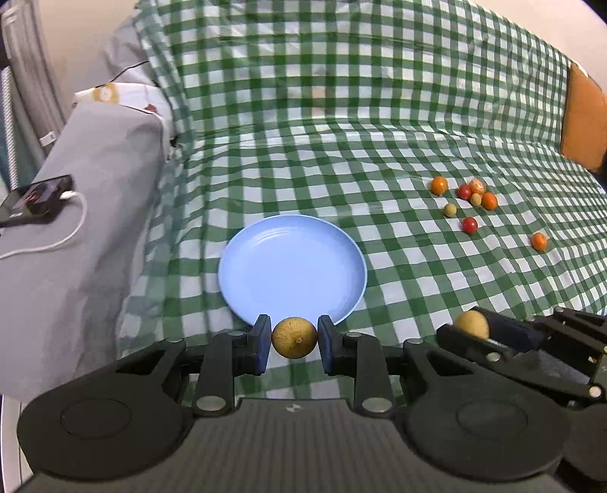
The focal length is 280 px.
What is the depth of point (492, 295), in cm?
36.7
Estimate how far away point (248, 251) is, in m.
0.405
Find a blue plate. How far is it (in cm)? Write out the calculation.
Pixel: (283, 266)
Edge pixels: (218, 271), (366, 269)
Size in the image = sqrt((366 - 218)**2 + (271 - 269)**2) = 148 px
Real size ~ 19.7 cm
Depth = focal length * real size / size in the image = 280 * 19.7 / 148 = 37.3 cm
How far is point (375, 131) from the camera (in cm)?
62.6
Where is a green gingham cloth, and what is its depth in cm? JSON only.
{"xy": [327, 110], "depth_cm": 64.5}
